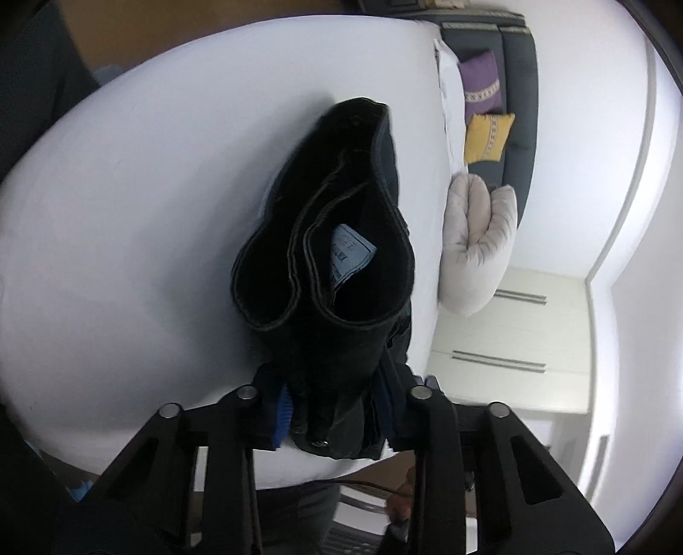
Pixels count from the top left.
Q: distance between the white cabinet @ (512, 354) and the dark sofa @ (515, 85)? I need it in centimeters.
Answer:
approximately 255.5 cm
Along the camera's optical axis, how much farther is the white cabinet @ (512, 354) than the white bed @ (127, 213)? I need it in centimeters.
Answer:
approximately 222.5 cm
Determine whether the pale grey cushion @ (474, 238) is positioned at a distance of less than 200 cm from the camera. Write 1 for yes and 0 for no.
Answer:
1
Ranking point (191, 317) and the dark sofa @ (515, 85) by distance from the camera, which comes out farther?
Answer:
the dark sofa @ (515, 85)
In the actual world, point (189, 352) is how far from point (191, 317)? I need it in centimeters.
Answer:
approximately 1.4 cm
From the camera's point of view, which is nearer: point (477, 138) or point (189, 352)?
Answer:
point (189, 352)
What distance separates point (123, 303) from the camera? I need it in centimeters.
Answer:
approximately 6.3 cm
